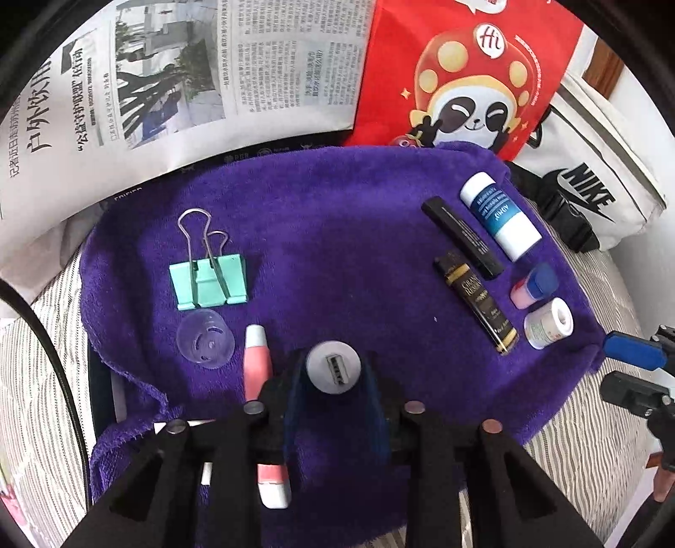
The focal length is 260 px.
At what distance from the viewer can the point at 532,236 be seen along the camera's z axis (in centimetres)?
15.4

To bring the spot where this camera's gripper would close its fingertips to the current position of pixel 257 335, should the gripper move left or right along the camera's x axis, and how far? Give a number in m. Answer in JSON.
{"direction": "left", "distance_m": 0.036}

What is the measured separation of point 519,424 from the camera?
0.385ft

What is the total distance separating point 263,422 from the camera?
74 millimetres

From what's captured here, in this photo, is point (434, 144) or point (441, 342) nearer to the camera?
point (441, 342)

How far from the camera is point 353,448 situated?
0.11 meters

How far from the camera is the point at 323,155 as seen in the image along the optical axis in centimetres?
15.9

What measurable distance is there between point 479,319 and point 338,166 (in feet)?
0.46

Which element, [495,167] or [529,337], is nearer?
[529,337]

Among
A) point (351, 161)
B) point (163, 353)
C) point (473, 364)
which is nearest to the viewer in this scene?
point (163, 353)

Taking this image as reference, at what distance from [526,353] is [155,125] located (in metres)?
0.28

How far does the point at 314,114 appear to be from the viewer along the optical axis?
14.6 cm

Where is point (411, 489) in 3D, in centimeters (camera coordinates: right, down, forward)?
(2.0, 5.1, 5.0)

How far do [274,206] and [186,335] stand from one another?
0.10 m

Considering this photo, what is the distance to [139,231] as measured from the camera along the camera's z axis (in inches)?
5.12

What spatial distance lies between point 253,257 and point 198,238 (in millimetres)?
40

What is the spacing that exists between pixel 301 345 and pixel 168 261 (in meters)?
0.10

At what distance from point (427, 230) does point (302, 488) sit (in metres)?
0.18

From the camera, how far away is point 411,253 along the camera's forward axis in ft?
0.55

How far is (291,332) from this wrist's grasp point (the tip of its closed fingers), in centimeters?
2.6

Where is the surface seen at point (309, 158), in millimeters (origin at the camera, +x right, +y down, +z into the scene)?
(-16, -90, 157)

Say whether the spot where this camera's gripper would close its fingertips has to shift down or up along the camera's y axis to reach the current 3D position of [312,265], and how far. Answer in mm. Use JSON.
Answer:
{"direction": "up", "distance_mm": 51}

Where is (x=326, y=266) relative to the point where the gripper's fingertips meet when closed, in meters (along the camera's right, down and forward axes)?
(-0.004, -0.050, 0.024)

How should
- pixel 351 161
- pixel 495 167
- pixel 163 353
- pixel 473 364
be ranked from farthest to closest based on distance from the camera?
1. pixel 495 167
2. pixel 351 161
3. pixel 473 364
4. pixel 163 353

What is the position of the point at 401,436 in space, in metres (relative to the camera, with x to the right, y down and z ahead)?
(0.021, 0.045, 0.070)

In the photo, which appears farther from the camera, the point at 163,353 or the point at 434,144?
the point at 434,144

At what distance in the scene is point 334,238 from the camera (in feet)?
0.54
